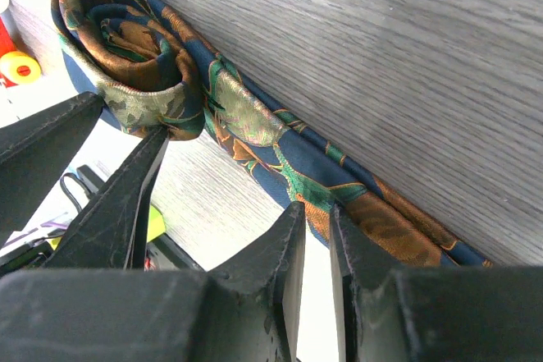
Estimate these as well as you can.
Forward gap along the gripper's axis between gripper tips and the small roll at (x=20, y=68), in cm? The small roll at (x=20, y=68) is 19.3 centimeters ahead.
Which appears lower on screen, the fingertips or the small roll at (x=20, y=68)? The fingertips are lower in the image.
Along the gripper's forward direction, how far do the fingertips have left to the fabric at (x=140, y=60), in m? About 0.045 meters.
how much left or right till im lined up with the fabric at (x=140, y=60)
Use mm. My estimate is 72 millimeters left.
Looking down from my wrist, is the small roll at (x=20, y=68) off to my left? Yes.
